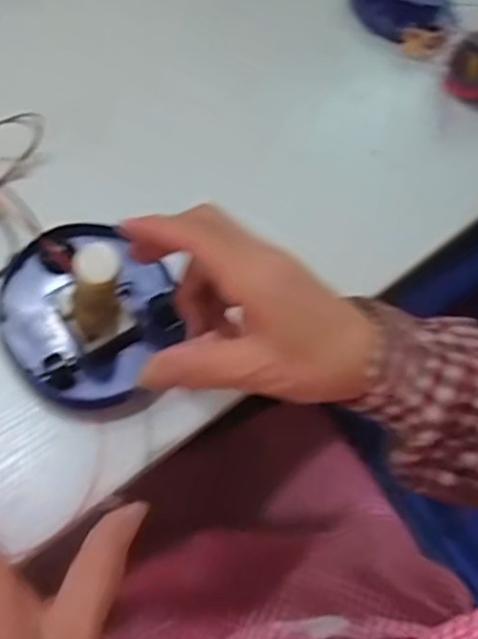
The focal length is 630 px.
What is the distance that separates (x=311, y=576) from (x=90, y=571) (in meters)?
0.30

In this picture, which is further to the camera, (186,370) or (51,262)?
(51,262)

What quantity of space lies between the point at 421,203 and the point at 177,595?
0.41m

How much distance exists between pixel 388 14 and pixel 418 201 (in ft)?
0.61

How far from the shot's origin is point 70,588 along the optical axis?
0.26m

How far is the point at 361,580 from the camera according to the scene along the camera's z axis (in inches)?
20.71

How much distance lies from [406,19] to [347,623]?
0.52 metres

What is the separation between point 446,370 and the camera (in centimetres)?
31.7

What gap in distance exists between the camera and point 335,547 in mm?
544

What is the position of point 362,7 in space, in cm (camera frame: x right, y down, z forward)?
(12.3, -30.8, 59.4)

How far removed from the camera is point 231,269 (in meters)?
0.30

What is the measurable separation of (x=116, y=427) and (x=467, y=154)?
420 millimetres

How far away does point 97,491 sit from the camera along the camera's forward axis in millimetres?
359

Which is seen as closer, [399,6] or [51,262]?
[51,262]

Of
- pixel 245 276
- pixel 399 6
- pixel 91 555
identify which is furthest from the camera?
pixel 399 6

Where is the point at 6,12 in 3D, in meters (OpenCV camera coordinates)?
(-0.205, -0.269, 0.509)

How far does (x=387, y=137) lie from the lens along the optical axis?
23.44 inches

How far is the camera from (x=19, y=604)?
24.9cm

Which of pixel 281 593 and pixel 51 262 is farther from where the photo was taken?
pixel 281 593

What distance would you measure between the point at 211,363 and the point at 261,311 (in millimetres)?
35

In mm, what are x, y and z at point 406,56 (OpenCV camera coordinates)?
(162, -254, 592)

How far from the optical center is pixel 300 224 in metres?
0.65

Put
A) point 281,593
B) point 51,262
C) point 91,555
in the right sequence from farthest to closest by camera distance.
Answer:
point 281,593
point 51,262
point 91,555
